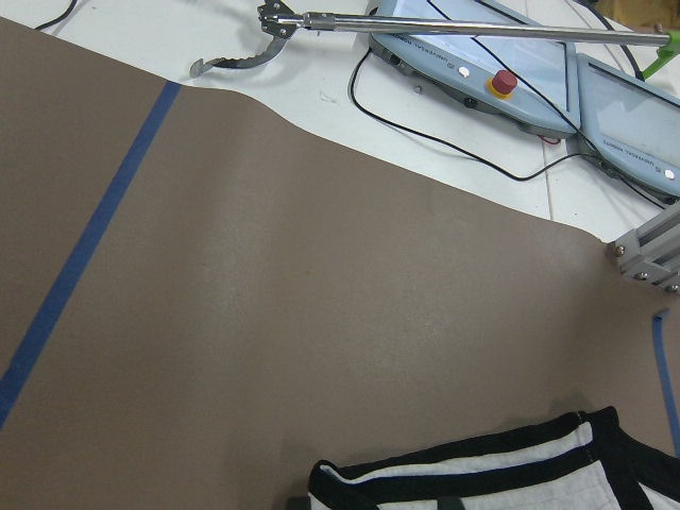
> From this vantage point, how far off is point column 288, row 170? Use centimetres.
34.0 centimetres
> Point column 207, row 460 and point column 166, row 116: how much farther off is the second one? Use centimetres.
9.3 centimetres
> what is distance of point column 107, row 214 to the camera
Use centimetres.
27.9 centimetres
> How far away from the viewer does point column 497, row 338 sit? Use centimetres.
32.9 centimetres
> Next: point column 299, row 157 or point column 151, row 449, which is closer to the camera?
point column 151, row 449
